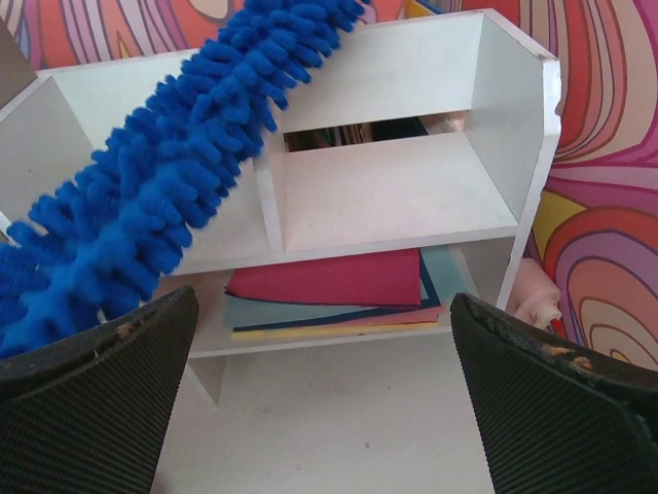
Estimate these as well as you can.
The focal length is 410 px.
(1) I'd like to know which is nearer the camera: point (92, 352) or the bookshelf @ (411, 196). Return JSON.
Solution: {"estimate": "point (92, 352)"}
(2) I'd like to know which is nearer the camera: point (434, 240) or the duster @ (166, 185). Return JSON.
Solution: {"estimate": "duster @ (166, 185)"}
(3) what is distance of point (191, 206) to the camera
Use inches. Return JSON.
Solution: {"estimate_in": 7.7}
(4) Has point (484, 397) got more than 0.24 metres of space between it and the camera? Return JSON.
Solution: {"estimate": false}
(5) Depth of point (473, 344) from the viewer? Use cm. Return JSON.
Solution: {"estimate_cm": 12.9}
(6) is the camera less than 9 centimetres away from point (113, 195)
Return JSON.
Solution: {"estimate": false}
